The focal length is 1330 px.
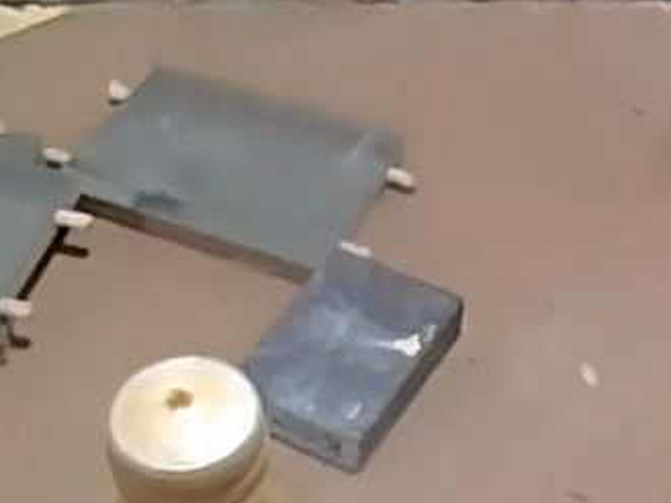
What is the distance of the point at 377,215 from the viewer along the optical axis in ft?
2.280

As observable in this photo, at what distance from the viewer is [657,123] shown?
0.766 meters

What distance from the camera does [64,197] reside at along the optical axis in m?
0.672

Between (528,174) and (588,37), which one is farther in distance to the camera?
(588,37)

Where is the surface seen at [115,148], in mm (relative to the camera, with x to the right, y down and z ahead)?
(-118, -55, 715)

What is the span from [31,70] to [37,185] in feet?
0.452

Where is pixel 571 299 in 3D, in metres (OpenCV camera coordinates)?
(0.118, 0.024, 0.663)

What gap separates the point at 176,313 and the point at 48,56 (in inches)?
9.33

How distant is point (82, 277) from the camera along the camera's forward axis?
0.653 m

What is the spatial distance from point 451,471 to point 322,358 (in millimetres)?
76

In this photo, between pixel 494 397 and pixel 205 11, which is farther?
pixel 205 11

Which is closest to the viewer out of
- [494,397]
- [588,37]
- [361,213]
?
[494,397]

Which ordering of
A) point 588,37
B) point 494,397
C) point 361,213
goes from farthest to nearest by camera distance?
point 588,37
point 361,213
point 494,397

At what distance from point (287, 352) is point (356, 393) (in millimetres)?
36

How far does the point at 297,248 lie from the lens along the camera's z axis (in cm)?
66.9

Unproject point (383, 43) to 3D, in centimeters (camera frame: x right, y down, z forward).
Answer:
(2.9, -12.7, 81.2)

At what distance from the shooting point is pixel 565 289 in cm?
66.6

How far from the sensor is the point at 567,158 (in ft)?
2.432

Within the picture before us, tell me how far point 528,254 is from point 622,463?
5.19 inches

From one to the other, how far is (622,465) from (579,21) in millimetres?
343

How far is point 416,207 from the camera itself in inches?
27.67

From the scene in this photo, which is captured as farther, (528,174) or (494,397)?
(528,174)

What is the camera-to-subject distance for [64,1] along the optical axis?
0.841 meters
